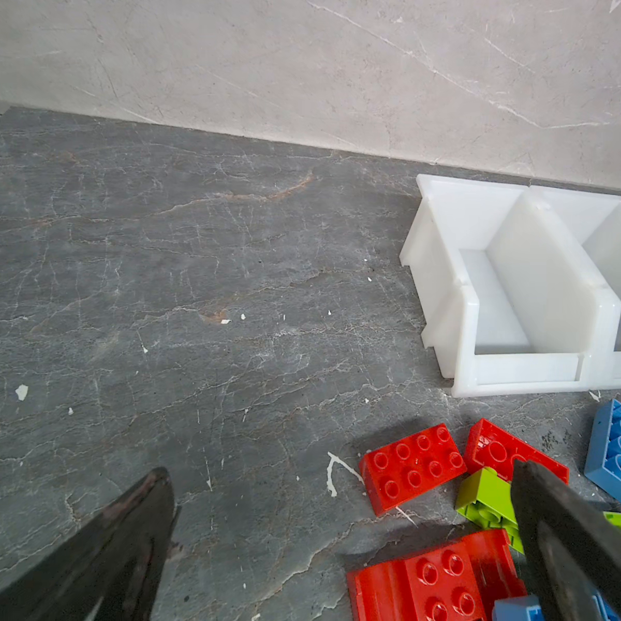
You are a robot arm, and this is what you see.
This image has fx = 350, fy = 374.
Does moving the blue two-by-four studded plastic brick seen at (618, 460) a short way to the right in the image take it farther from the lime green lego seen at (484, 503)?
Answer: Yes.
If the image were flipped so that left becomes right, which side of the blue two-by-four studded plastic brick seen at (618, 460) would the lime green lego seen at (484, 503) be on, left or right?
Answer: Right.
